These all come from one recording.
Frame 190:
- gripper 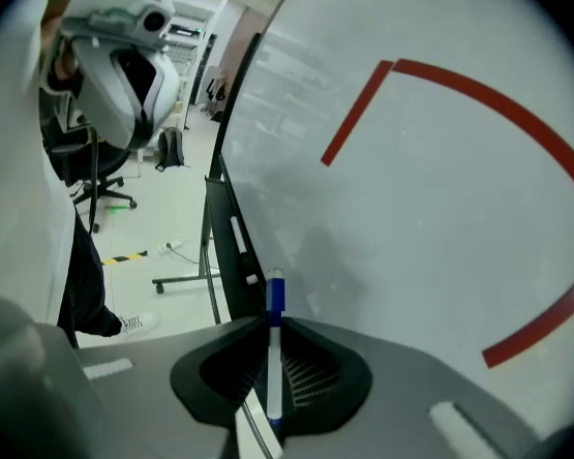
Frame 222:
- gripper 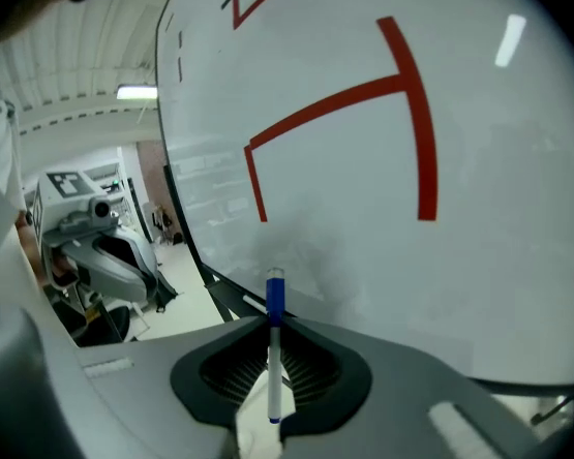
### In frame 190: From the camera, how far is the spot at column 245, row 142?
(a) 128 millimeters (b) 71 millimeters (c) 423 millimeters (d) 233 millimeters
(d) 233 millimeters

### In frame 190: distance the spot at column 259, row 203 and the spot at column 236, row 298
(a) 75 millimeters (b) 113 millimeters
(b) 113 millimeters

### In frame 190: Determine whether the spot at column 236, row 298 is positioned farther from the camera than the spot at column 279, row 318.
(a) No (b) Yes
(b) Yes

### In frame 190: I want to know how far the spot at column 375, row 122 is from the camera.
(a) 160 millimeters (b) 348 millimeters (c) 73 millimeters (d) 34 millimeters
(c) 73 millimeters

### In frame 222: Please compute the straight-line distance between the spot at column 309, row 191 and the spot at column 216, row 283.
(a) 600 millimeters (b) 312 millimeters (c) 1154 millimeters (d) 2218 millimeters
(b) 312 millimeters

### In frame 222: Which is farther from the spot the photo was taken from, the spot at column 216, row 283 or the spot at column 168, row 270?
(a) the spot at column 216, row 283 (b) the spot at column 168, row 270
(b) the spot at column 168, row 270

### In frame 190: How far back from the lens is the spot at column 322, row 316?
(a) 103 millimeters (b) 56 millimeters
(a) 103 millimeters

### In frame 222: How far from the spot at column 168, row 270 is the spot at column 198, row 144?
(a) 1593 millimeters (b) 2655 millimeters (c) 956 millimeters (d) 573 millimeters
(b) 2655 millimeters

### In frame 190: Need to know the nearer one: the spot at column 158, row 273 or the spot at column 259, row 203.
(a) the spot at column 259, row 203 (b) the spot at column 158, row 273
(a) the spot at column 259, row 203

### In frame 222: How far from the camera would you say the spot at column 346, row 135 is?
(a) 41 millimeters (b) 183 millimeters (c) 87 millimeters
(c) 87 millimeters

